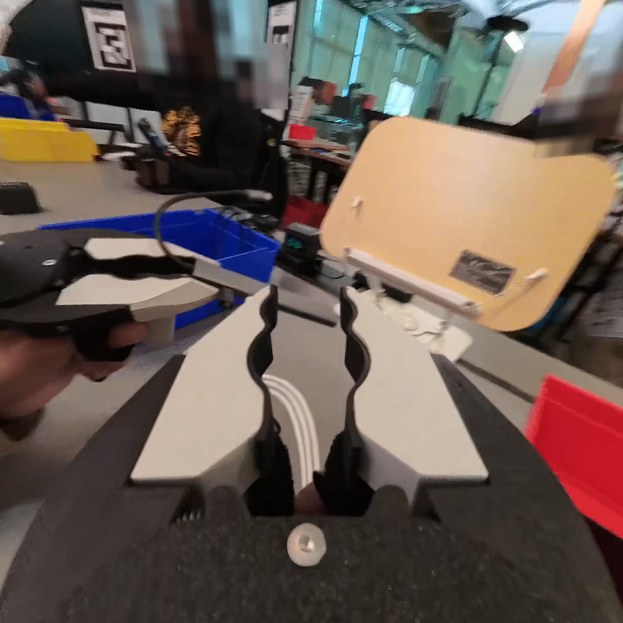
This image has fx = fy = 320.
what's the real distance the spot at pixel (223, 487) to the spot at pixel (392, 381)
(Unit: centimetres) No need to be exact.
5 cm.
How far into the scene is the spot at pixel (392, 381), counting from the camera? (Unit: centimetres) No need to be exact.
8 cm.
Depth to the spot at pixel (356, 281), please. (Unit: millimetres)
727 mm.
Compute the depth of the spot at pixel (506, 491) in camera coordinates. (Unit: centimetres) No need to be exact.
6 cm.
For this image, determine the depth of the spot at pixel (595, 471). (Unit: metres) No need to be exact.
0.35 m.
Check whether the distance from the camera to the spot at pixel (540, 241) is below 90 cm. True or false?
True.
